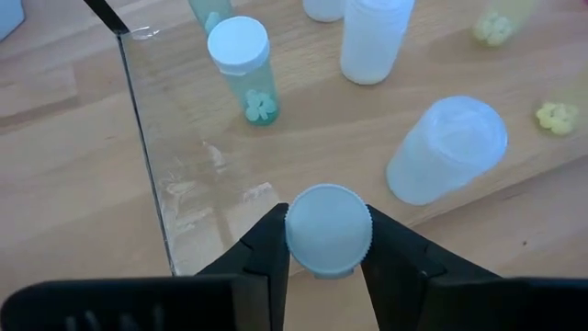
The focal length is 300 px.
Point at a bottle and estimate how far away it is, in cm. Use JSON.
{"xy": [377, 17], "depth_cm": 14.0}
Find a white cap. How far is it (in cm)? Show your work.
Position in the image: (327, 215)
Edge pixels: (293, 202), (364, 257)
Size in pixels = sqrt((364 - 293)**2 + (257 - 202)**2) = 90 px
Actual size ~ 2.6 cm
Distance = focal length * actual size / size in pixels = 300 * 2.6 / 90 = 8.7 cm
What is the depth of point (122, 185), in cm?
22.3
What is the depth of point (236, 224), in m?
0.165
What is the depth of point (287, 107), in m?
0.186
